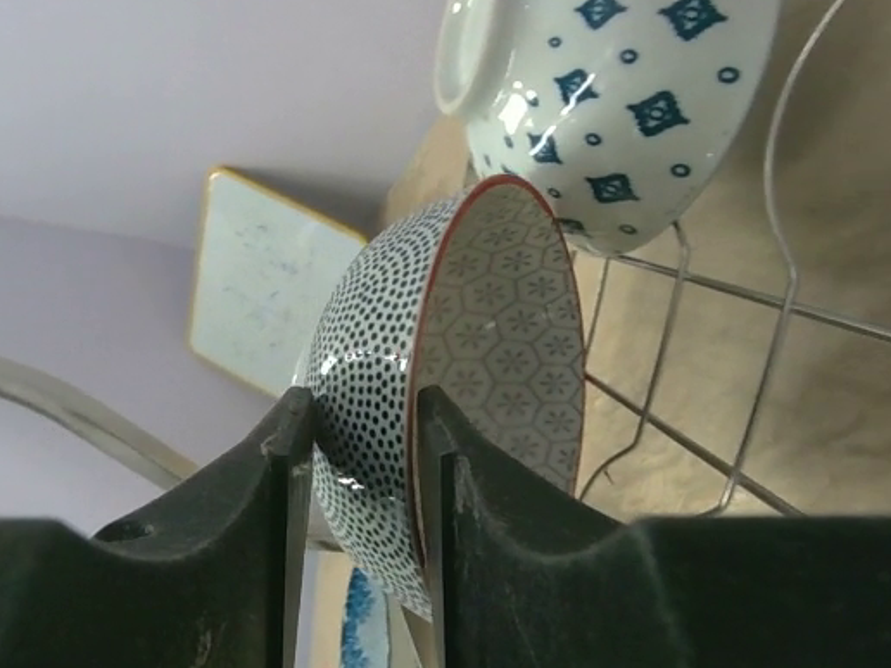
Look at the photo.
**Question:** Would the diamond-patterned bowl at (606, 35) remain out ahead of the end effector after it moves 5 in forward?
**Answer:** No

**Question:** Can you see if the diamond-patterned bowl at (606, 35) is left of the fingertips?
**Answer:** No

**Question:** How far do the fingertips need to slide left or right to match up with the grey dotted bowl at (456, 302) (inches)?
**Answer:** right by 1.0

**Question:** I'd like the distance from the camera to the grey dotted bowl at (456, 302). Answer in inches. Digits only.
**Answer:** 7.9

